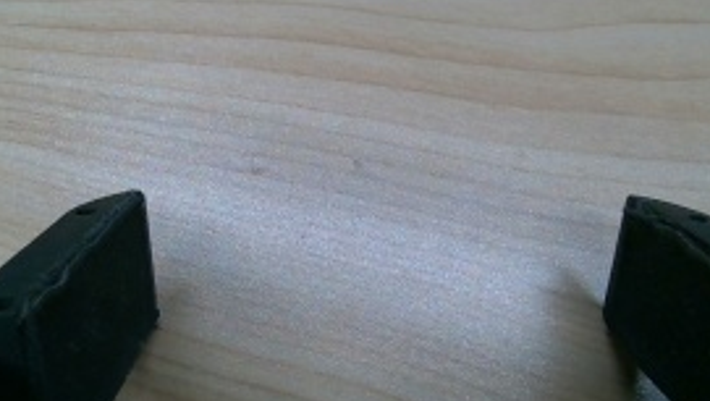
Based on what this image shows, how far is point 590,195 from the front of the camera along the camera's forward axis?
11.3 centimetres

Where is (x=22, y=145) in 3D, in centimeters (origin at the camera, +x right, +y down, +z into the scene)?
(-6.8, -1.1, 11.4)

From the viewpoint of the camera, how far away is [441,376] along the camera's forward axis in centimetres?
9.6

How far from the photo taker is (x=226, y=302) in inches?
3.94

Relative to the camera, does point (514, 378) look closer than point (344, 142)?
Yes

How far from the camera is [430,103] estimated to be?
12.2 cm

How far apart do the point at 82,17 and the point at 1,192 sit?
1.86 inches

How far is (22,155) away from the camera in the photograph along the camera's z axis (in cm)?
11.2

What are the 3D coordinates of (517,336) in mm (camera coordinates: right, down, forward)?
(28, 24, 99)

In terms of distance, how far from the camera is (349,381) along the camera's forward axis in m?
0.095

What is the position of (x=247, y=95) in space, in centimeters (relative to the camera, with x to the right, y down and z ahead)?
(-2.3, -2.2, 12.1)

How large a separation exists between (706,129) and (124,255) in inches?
4.58

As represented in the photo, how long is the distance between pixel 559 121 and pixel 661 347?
5.6 cm

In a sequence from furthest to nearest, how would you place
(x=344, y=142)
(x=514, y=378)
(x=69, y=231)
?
(x=344, y=142), (x=514, y=378), (x=69, y=231)

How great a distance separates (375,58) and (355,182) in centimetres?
3.2

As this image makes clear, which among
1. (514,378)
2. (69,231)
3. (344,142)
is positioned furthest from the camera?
(344,142)

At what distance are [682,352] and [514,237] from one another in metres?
0.038

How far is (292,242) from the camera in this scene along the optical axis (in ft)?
0.348

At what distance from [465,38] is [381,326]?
0.230 feet

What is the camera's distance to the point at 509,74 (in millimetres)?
127

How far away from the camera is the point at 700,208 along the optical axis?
0.370 ft

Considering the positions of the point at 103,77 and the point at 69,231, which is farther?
the point at 103,77

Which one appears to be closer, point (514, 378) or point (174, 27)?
point (514, 378)
